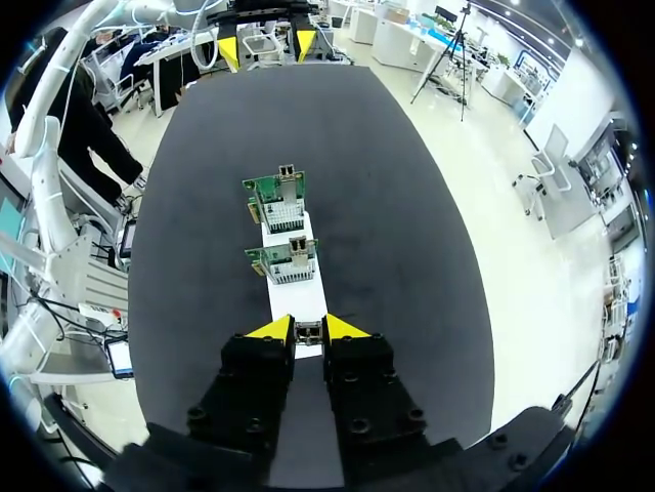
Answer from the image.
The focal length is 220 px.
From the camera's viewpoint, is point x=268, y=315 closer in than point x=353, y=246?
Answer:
Yes.
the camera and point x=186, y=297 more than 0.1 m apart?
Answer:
Yes.
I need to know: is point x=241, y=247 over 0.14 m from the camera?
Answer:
Yes.
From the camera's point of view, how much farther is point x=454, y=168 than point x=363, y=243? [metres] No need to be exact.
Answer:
1.10
